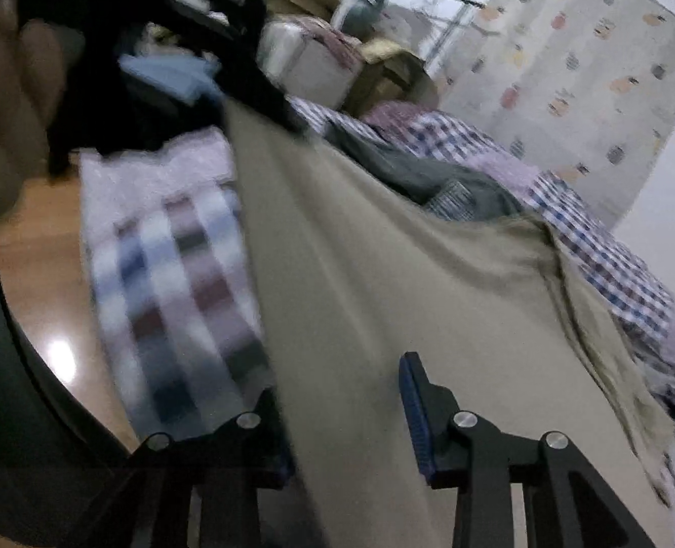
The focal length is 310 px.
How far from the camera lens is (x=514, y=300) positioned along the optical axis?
0.950ft

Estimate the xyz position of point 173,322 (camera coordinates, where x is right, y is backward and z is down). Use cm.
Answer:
(-9.1, -15.4, 2.6)

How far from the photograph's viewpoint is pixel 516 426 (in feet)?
0.574

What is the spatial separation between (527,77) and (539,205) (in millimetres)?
904

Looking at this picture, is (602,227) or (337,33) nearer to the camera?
(602,227)

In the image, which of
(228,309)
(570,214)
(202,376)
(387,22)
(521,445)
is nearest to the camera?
(521,445)

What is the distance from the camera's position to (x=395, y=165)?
47.3 cm

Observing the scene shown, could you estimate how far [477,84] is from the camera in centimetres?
126.8

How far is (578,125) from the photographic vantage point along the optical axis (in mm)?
982

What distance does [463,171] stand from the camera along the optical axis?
0.444m

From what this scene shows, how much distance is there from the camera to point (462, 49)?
1255 millimetres

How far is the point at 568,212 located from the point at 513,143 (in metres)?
0.640

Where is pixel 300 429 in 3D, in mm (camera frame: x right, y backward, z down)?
(-12, -88, 48)

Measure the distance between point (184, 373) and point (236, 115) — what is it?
4.83 inches

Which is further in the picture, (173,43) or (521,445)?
(173,43)

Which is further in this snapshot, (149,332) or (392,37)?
(392,37)

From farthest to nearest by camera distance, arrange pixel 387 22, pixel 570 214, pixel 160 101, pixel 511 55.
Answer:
pixel 387 22, pixel 511 55, pixel 570 214, pixel 160 101

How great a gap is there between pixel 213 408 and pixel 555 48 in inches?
72.15

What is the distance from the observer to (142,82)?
95mm

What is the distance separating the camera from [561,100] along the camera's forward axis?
1.010 metres

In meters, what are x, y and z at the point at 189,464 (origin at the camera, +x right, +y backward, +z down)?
(-0.039, -0.062, 0.048)

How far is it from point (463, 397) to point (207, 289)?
0.164m

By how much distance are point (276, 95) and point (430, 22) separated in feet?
6.194
